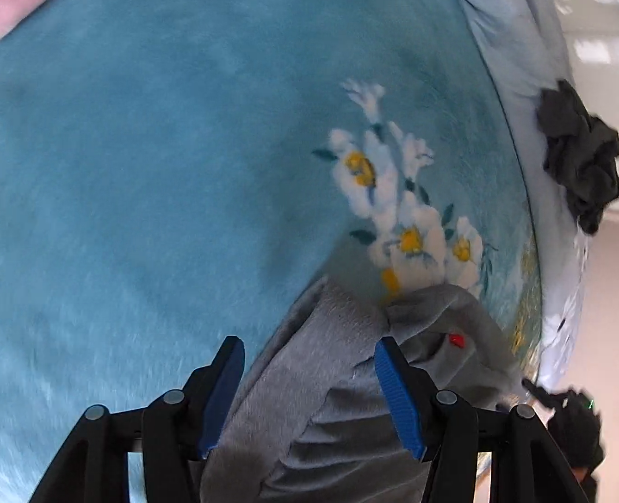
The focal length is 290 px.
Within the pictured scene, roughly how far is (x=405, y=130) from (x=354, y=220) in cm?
7.9

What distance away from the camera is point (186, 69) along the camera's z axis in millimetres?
108

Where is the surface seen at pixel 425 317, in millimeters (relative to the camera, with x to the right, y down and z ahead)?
(77, 43, 174)

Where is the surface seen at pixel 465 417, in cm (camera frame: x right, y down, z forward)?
(4.4, 4.6, 6.0)

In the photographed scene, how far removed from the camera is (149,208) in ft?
0.379

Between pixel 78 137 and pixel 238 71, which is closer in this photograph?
pixel 78 137

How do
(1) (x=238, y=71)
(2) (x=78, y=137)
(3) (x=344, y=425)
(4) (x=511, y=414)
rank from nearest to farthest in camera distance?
(4) (x=511, y=414)
(2) (x=78, y=137)
(1) (x=238, y=71)
(3) (x=344, y=425)

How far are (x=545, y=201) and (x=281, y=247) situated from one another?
43.7 centimetres

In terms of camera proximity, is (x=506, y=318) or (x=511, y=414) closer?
(x=511, y=414)

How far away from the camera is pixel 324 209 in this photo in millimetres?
162

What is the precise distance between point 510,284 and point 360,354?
33.1 cm

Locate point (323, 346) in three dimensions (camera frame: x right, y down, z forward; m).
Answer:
(0.008, 0.051, 0.147)

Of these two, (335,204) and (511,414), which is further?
(335,204)

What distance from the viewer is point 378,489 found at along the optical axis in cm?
17.1

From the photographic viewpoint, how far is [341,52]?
0.146 meters

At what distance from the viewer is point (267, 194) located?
14.3cm

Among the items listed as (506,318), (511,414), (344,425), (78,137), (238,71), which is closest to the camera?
(511,414)

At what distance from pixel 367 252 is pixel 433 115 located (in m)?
0.128

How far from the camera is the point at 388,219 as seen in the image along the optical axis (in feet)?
0.620

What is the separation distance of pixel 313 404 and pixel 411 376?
0.088m

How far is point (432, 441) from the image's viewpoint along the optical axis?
5.8 centimetres

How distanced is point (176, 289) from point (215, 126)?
0.082 meters

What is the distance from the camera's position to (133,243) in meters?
0.114
